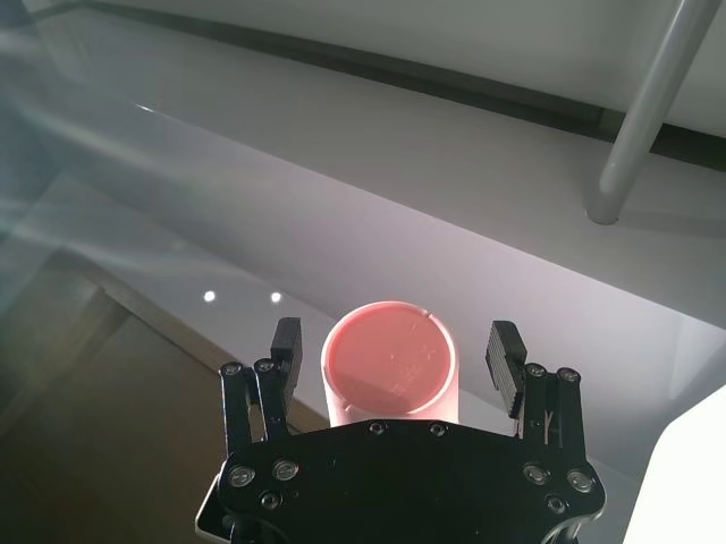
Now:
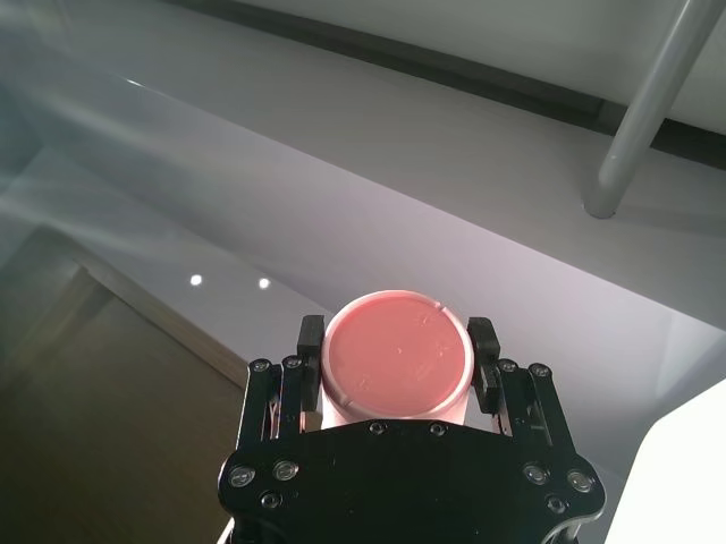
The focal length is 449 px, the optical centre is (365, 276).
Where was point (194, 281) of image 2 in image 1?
[208, 297]
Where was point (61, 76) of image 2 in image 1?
[77, 105]
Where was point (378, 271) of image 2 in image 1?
[387, 282]
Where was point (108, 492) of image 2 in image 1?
[129, 508]
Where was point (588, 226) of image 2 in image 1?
[591, 232]
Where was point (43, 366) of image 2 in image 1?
[64, 385]
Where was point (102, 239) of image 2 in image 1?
[118, 260]
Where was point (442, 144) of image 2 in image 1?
[446, 157]
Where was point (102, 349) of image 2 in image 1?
[120, 367]
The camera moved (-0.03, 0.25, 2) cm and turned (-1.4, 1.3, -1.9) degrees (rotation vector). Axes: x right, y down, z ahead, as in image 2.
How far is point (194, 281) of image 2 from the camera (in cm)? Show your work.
In image 1: (208, 297)
Lens distortion: small
Without the rotation = (208, 297) rotated by (1.4, -1.3, 1.9) degrees = (196, 281)
Parallax in x = 196 - 194 = 2 px, too small to triangulate
Depth by eye: about 145.5 cm
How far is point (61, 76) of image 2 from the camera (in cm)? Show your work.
In image 1: (77, 105)
Lens distortion: small
Without the rotation = (77, 105) rotated by (1.4, -1.3, 1.9) degrees = (66, 80)
Parallax in x = 66 - 61 = 5 px, too small to triangulate
Depth by eye: about 130.2 cm
